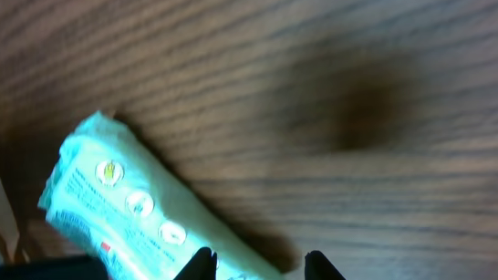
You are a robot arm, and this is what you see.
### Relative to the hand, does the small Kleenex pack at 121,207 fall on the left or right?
left

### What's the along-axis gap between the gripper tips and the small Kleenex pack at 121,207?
4.2 cm

